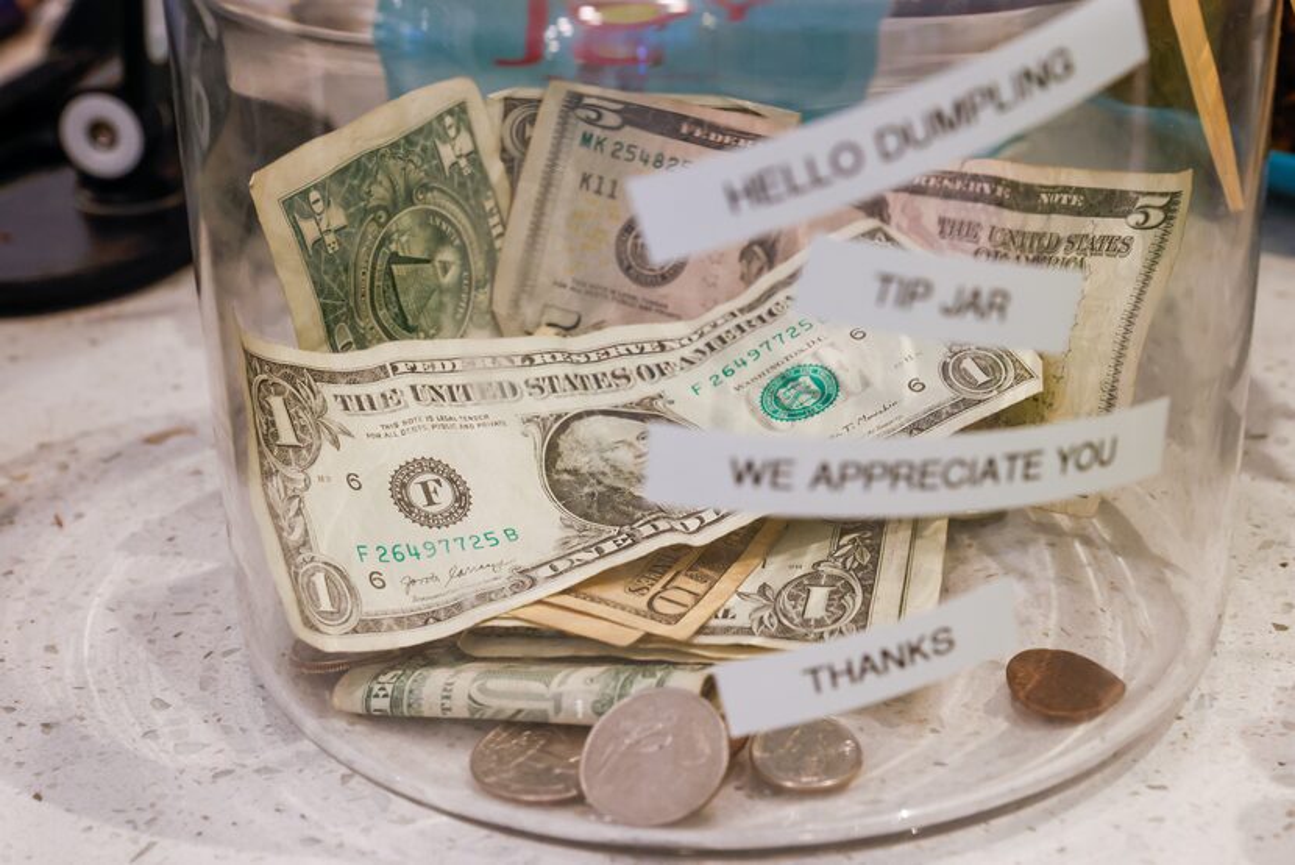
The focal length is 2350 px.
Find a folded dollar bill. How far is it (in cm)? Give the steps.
Location: (549, 448)
Edges: (262, 523), (1030, 355)
Size in pixels = √((1030 − 262)² + (523 − 355)²) = 786 px
Actual size ≈ 14.2 cm
Distance from the camera = focal length × actual size ÷ size in pixels = 2350 × 14.2 ÷ 786 = 42.5 cm
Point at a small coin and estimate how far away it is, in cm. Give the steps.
Location: (656, 758)
Edges: (585, 798), (721, 720)
Size in pixels = √((721 − 585)² + (798 − 720)²) = 157 px
Actual size ≈ 2.5 cm
Distance from the camera = focal length × actual size ÷ size in pixels = 2350 × 2.5 ÷ 157 = 37.4 cm
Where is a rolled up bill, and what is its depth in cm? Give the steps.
Location: (501, 689)
Edges: (333, 692), (704, 683)
Size in pixels = √((704 − 333)² + (692 − 683)²) = 371 px
Actual size ≈ 6.2 cm
Distance from the camera = focal length × actual size ÷ size in pixels = 2350 × 6.2 ÷ 371 = 39.3 cm
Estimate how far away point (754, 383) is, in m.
0.439
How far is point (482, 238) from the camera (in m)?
0.461
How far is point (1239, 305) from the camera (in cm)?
42.7
